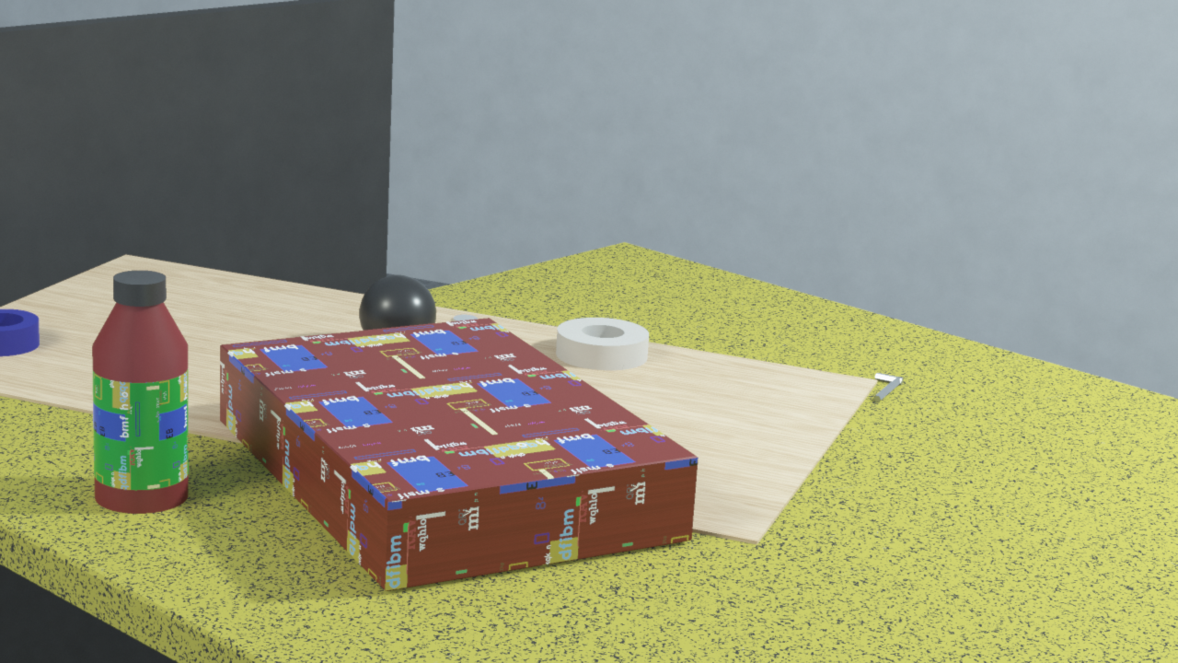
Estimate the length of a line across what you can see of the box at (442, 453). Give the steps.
True size ≈ 24.2 cm
Opposite edges: (268, 471), (660, 432)
Size in the image = √((660 − 268)² + (471 − 432)²) = 394 px
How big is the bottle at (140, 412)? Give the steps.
True size ≈ 14.2 cm
Opposite edges: (140, 270), (140, 513)
Size in the image = 513 − 270 = 243 px
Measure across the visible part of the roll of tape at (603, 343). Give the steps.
True size ≈ 6.7 cm
Opposite edges: (557, 343), (648, 343)
Size in the image = 648 − 557 = 91 px
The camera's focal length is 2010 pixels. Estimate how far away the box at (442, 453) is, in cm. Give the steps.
Depth = focal length × true size ÷ size in the image = 2010 × 24.2 ÷ 394 = 123.5 cm
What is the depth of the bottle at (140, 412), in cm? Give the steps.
Depth = focal length × true size ÷ size in the image = 2010 × 14.2 ÷ 243 = 117.5 cm
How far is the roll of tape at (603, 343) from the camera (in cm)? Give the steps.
Depth = focal length × true size ÷ size in the image = 2010 × 6.7 ÷ 91 = 148.0 cm
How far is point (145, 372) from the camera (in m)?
1.151
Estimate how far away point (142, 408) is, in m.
1.157
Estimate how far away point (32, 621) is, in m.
1.832
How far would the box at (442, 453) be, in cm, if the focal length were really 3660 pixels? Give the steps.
Depth = focal length × true size ÷ size in the image = 3660 × 24.2 ÷ 394 = 224.8 cm
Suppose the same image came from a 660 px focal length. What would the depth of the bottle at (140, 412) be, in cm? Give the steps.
Depth = focal length × true size ÷ size in the image = 660 × 14.2 ÷ 243 = 38.6 cm
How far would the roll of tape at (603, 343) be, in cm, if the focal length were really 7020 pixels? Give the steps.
Depth = focal length × true size ÷ size in the image = 7020 × 6.7 ÷ 91 = 516.9 cm
